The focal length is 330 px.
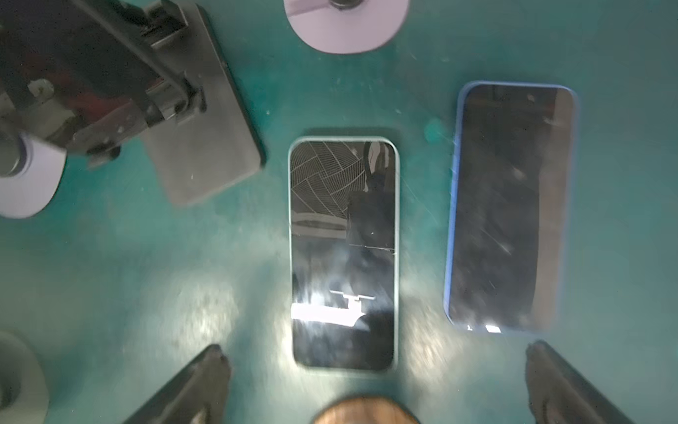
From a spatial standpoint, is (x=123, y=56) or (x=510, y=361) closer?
(x=123, y=56)

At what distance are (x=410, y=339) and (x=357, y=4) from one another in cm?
21.3

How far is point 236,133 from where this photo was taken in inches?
8.97

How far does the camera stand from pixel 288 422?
0.852 feet

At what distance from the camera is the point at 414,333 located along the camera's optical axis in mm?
234

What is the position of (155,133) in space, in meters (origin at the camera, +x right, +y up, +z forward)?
(-0.123, 0.052, 0.237)

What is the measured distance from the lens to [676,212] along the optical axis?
0.636 ft

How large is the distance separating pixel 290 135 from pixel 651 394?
29.2 centimetres

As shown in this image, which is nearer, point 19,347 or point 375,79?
point 375,79

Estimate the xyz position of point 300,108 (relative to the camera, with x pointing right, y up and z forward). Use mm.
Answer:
(-25, 67, 225)

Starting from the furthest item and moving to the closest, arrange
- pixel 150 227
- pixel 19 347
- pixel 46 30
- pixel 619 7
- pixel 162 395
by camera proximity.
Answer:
pixel 19 347
pixel 150 227
pixel 619 7
pixel 46 30
pixel 162 395

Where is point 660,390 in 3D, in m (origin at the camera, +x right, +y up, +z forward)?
(0.214, -0.111, 0.213)

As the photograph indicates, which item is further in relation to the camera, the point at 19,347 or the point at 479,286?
the point at 19,347

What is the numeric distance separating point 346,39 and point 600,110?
171 mm

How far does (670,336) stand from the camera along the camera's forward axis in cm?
20.6

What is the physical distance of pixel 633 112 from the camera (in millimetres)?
189

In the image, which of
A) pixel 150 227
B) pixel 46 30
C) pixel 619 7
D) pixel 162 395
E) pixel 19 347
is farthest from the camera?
pixel 19 347

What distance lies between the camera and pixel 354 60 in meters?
0.214

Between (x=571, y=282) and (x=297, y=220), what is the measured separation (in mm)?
188

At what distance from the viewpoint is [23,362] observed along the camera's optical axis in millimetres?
284

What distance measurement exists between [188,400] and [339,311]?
0.157m

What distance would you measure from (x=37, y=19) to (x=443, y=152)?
0.668 ft

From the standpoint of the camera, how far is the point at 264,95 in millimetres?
228
